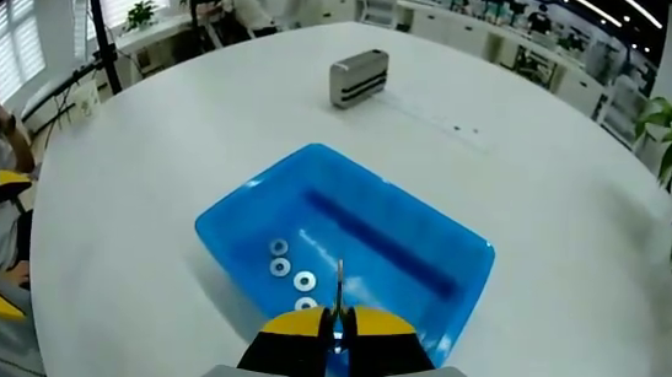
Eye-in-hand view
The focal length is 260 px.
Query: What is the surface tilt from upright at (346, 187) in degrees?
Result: 7 degrees
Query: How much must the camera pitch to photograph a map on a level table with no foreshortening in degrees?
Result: 44 degrees
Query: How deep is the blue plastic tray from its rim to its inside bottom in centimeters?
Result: 5 cm
